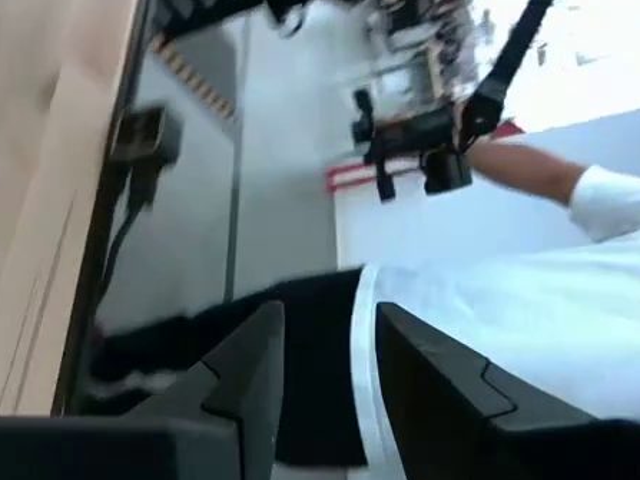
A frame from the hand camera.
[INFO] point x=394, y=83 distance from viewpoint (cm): 491.8
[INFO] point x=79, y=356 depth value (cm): 29.9
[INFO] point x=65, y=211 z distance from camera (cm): 30.9
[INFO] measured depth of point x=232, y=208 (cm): 205.8
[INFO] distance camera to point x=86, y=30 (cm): 35.5
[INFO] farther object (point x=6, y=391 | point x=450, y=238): point x=450, y=238
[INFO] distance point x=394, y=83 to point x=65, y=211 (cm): 497.6
